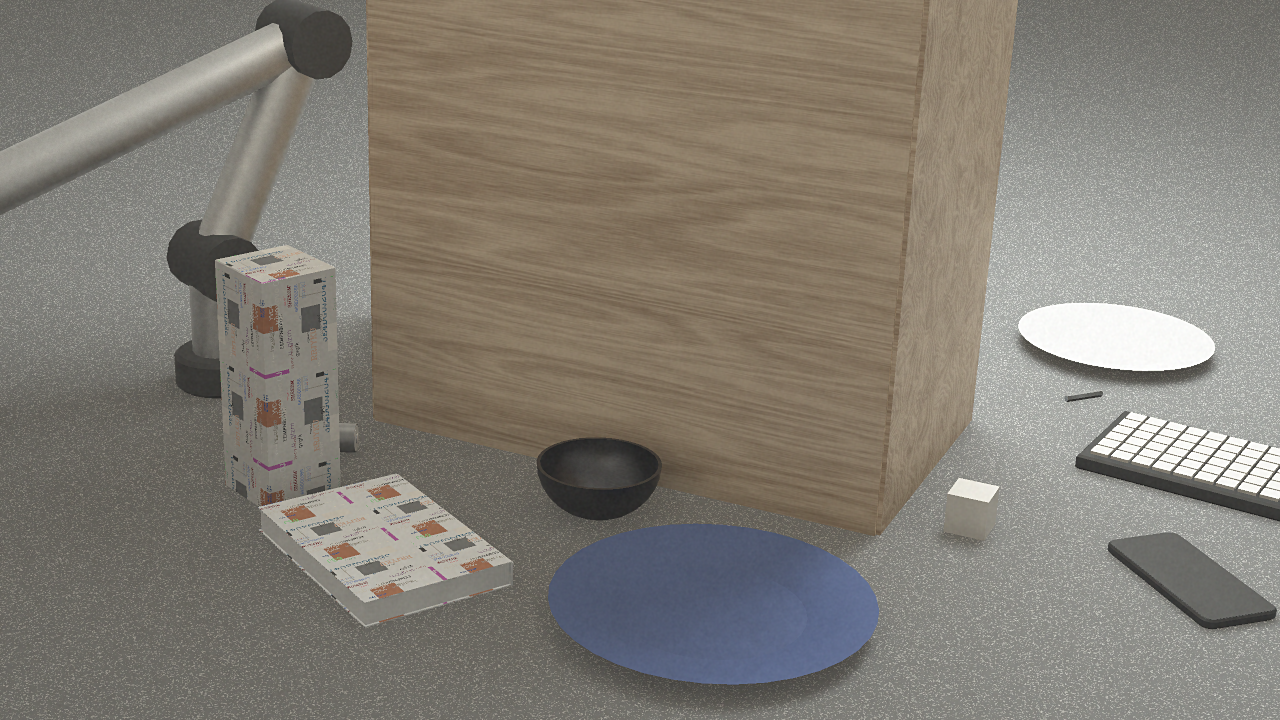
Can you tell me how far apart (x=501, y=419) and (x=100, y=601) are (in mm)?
412

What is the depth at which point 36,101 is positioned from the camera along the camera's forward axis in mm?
2808

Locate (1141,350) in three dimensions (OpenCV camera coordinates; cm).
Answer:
(52.9, -1.0, 197.6)

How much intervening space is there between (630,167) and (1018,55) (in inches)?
78.99

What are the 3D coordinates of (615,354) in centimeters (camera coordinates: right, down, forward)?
(-2.1, -0.5, 160.5)

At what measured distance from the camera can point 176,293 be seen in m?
2.043

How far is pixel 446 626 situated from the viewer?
1388 millimetres

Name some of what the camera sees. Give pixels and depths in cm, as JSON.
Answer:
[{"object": "plate", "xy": [713, 604], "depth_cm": 142.6}, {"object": "bowl", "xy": [598, 471], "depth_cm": 161.5}]

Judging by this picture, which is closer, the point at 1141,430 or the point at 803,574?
the point at 803,574

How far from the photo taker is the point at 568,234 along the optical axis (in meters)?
1.587

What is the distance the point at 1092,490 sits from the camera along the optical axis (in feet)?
5.425

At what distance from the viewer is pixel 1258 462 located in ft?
5.542

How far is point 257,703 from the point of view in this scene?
1.281m

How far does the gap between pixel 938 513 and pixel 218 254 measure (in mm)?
694

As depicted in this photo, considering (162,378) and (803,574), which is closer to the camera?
(803,574)

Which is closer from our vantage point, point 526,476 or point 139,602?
point 139,602

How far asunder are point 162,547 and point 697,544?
42.6 centimetres

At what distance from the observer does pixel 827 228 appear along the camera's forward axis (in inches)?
58.41
